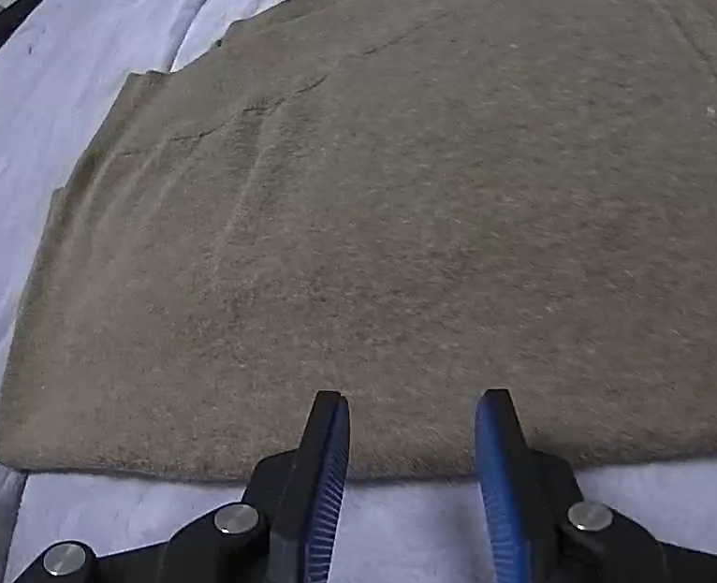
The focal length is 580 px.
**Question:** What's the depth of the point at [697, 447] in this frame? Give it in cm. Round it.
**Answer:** 12 cm

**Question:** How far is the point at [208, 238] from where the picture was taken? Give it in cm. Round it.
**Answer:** 27 cm

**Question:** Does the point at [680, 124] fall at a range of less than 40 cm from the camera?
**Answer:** yes

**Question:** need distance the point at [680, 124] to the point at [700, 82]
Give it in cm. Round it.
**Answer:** 2 cm

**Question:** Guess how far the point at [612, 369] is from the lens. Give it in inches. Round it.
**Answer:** 6 in

